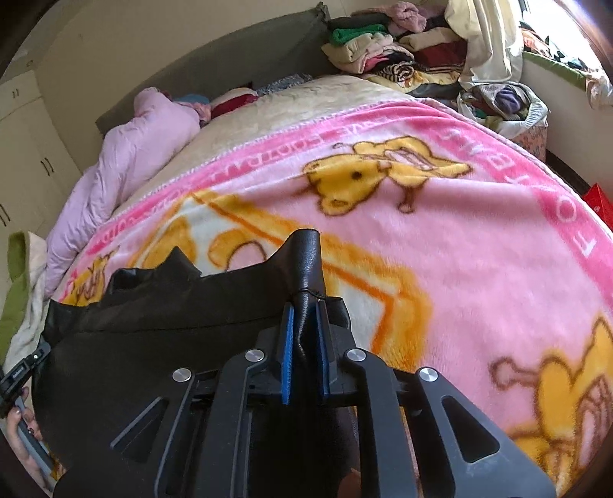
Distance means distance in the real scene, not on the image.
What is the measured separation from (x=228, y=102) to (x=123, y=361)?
61.51 inches

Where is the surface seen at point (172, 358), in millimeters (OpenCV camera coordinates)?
(-109, 89, 158)

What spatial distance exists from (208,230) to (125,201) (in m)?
0.716

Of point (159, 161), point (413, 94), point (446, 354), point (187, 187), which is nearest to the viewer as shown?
point (446, 354)

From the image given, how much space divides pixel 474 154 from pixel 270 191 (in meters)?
0.290

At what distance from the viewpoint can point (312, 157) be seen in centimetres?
35.7

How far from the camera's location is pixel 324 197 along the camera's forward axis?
266 mm

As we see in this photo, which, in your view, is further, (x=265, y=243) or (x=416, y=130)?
(x=416, y=130)

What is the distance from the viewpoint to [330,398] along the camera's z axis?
0.202 ft

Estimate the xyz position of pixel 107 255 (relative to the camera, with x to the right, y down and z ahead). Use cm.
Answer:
(-42.8, 0.9, 37.8)

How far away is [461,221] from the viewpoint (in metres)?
0.179

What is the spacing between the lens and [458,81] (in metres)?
0.890

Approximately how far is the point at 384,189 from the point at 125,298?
0.332 meters

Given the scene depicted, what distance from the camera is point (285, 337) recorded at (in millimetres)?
86

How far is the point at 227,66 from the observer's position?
1269 mm

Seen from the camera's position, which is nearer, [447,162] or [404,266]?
[404,266]

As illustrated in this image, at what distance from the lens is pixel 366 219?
0.220 m

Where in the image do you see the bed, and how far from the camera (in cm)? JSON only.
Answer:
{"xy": [478, 249], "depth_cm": 15.5}
